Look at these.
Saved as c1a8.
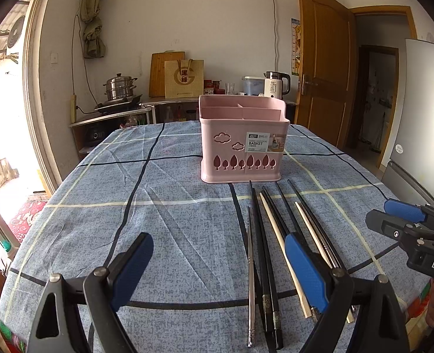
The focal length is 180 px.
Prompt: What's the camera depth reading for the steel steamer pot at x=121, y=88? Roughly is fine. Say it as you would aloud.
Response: One hundred fifteen centimetres

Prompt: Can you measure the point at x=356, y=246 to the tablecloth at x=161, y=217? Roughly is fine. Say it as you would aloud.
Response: Twenty-seven centimetres

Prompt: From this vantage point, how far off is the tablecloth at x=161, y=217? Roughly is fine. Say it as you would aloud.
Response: Twenty-three centimetres

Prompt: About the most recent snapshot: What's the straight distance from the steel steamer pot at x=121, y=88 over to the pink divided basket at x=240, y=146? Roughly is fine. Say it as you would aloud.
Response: One hundred thirty-four centimetres

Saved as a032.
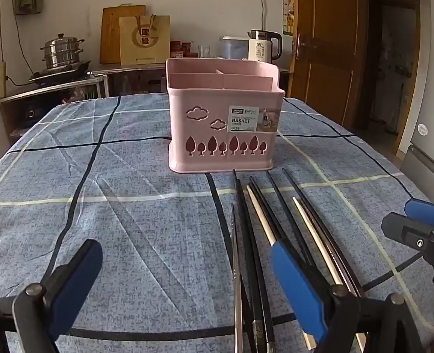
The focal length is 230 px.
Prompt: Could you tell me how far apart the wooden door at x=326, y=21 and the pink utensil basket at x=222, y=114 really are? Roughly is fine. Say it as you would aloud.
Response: One hundred fifty-four centimetres

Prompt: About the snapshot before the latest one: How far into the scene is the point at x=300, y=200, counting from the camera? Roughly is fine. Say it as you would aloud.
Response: Twenty-six centimetres

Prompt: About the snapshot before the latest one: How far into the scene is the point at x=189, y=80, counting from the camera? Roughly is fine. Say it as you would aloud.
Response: One hundred twenty-six centimetres

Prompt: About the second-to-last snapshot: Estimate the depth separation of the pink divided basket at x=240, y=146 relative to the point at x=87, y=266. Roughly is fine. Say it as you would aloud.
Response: Thirteen centimetres

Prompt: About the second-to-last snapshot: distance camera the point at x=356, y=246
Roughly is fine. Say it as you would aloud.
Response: Seventeen centimetres

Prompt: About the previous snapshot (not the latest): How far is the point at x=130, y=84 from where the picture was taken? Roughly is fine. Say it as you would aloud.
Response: One hundred twenty centimetres

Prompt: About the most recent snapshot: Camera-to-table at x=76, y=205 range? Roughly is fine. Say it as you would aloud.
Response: Twenty-two centimetres

